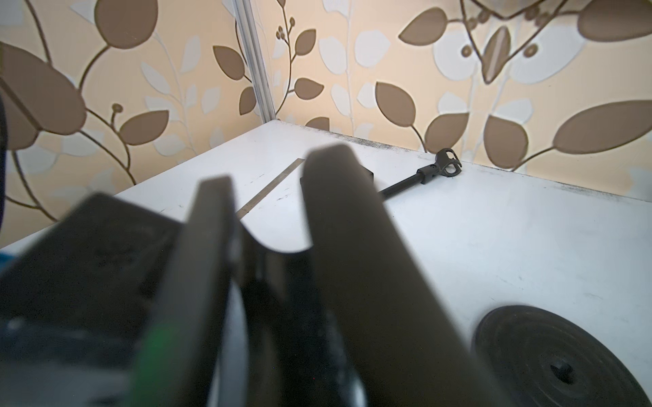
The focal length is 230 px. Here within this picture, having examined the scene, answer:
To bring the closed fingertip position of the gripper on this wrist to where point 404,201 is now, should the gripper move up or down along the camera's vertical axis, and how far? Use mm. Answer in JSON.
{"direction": "up", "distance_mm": 48}

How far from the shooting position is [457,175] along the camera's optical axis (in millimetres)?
427

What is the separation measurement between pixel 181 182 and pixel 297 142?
0.279 metres

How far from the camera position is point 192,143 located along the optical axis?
609 millimetres

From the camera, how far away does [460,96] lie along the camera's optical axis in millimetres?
430

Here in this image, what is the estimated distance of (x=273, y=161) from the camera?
1.736ft

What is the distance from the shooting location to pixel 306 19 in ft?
1.730

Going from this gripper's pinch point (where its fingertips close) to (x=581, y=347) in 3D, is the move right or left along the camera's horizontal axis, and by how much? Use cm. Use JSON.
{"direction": "right", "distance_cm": 20.7}

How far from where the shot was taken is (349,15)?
1.537 ft

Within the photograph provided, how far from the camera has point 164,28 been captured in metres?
0.495

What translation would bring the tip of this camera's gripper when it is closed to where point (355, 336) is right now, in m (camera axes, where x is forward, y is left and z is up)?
(-0.056, -0.003, 0.029)

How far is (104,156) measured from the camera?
0.480 meters

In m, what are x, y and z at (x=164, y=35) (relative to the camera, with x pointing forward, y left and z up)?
(0.498, 0.366, 0.334)

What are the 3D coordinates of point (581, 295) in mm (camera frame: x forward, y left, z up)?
(238, -262, -95)

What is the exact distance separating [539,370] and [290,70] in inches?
27.11

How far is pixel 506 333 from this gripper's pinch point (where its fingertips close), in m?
0.192

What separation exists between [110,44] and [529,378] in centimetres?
75.6

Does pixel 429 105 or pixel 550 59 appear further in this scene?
pixel 429 105

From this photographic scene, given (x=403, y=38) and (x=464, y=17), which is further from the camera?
(x=403, y=38)

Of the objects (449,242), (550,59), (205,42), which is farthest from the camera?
(205,42)

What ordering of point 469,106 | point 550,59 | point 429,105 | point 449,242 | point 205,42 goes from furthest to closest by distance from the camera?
point 205,42
point 429,105
point 469,106
point 550,59
point 449,242

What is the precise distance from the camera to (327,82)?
574 mm

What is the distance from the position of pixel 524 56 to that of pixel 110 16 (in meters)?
0.734

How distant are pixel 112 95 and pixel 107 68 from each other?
0.045 metres

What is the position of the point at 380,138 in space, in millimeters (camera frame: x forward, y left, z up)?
(557, -121, 138)

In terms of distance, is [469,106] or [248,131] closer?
[469,106]

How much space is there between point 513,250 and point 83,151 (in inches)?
29.88
